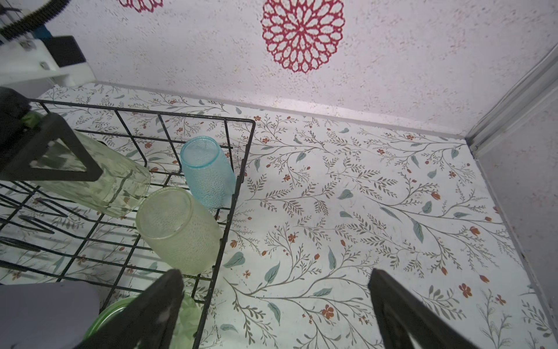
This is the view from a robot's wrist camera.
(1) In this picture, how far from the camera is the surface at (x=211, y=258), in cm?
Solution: 26.0 cm.
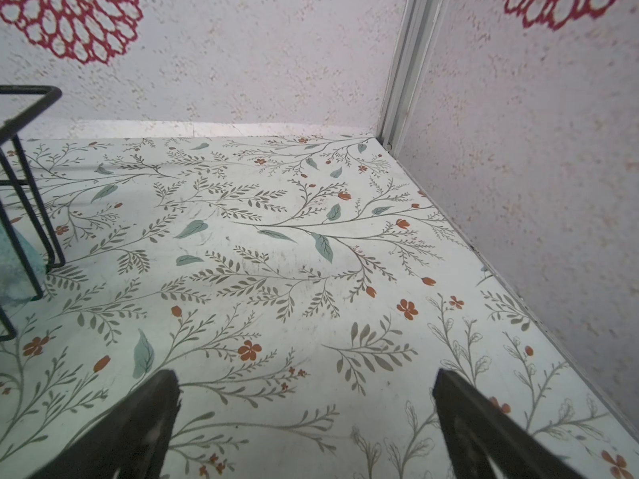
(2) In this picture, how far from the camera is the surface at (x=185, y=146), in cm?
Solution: 36.8 cm.
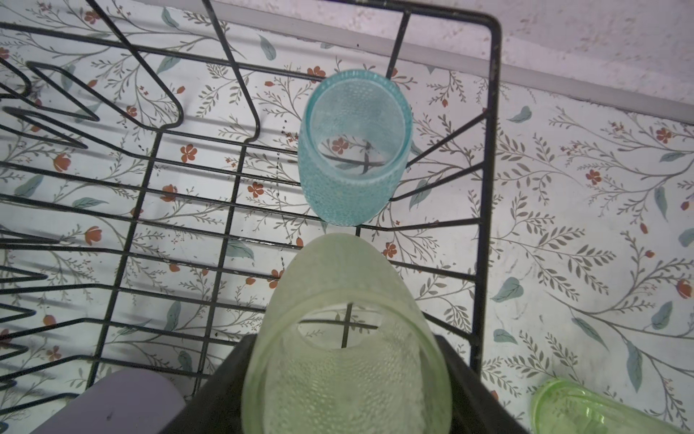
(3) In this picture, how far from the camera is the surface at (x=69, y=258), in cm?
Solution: 21.8 cm.
